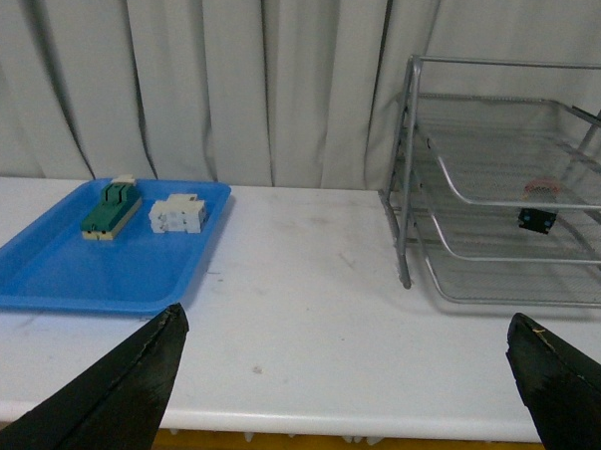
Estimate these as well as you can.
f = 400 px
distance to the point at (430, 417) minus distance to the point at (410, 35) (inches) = -9.2
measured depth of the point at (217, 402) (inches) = 14.4
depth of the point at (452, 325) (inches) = 17.9
